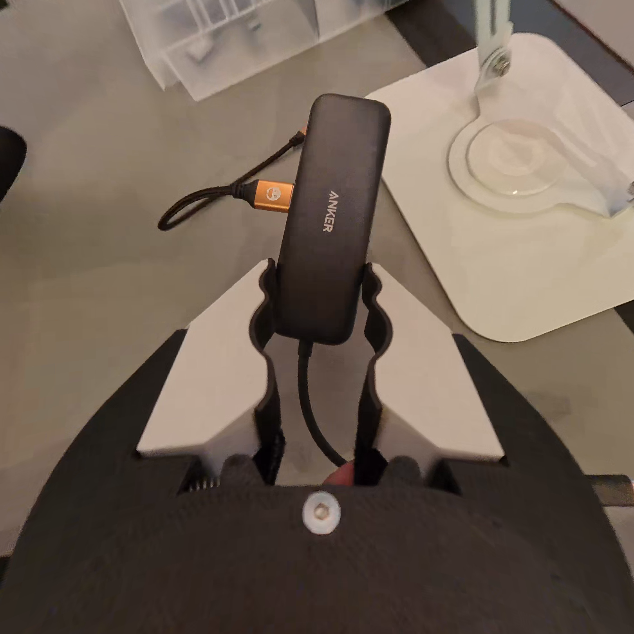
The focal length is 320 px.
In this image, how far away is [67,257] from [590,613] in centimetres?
35.2

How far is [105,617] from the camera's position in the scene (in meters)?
0.043

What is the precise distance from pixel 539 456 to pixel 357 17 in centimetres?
37.2

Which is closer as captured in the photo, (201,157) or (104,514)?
(104,514)

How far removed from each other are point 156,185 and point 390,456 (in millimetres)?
297

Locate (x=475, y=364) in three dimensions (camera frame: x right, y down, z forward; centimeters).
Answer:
(4.1, 1.2, 8.2)

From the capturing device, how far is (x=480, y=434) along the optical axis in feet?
0.220

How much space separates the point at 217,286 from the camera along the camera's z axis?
0.783 ft

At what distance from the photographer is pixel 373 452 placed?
0.612 ft

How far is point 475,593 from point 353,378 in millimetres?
160

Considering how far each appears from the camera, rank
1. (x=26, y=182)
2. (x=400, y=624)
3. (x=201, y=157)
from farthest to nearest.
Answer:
1. (x=26, y=182)
2. (x=201, y=157)
3. (x=400, y=624)

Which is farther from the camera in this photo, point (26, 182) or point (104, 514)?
point (26, 182)

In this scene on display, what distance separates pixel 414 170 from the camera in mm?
228

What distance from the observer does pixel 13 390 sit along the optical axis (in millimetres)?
248

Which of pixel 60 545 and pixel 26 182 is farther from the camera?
pixel 26 182

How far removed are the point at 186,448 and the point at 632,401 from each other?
22.6 centimetres

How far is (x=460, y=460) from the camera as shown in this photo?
0.063 metres

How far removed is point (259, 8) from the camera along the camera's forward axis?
0.239 m

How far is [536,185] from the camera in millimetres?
201

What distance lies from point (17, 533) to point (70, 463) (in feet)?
0.801

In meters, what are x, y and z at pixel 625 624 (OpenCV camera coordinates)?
(0.042, 0.041, 0.045)

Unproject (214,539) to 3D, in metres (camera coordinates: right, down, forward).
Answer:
(-0.015, 0.032, 0.049)

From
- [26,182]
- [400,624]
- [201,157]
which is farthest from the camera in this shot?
[26,182]
